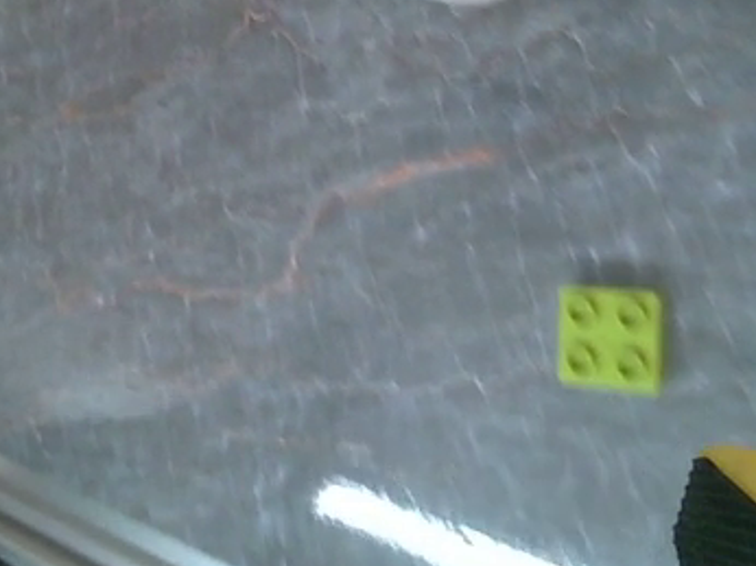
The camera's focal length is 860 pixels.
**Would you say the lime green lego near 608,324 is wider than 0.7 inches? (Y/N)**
Y

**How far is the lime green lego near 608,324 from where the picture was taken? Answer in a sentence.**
The lime green lego near 608,324 is at a depth of 27.9 centimeters.

